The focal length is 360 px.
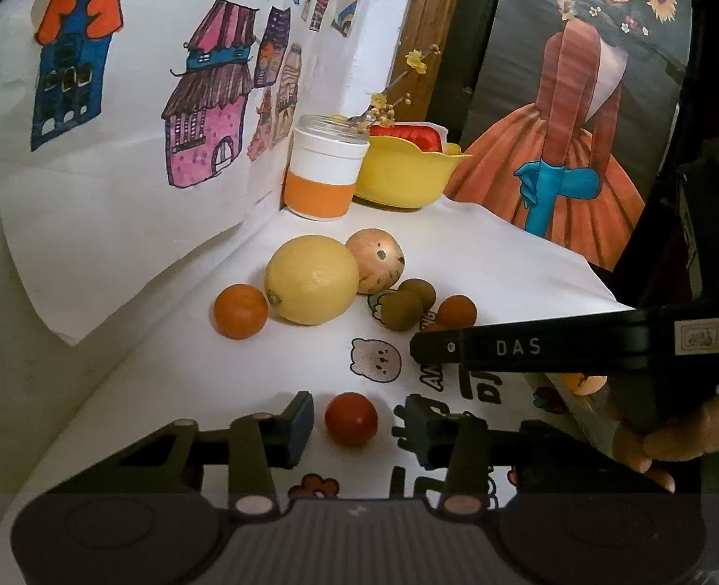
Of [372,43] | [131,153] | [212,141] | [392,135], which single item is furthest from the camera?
[372,43]

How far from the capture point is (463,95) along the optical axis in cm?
72.7

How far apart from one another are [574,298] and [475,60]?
627 millimetres

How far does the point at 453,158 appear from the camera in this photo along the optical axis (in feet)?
1.396

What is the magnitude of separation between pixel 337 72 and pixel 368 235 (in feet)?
1.124

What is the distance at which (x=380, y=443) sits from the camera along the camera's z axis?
0.164 metres

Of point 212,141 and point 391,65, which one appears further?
point 391,65

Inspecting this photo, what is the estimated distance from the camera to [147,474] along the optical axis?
6.0 centimetres

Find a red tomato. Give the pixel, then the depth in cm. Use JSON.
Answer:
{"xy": [351, 418], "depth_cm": 15.2}

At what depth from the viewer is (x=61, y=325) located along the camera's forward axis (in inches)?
3.75

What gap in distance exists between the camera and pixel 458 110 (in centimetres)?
74.7

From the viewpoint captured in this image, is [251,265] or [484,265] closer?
[251,265]

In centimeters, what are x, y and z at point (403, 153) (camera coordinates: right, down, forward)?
(5.2, -16.7, 40.3)

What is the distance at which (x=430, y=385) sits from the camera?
0.685 feet

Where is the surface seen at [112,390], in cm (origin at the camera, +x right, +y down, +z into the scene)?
(-12.4, 4.7, 14.2)

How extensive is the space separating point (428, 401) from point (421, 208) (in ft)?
1.280

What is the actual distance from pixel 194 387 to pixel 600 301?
18.44 inches

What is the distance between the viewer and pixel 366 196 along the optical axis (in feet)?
1.525
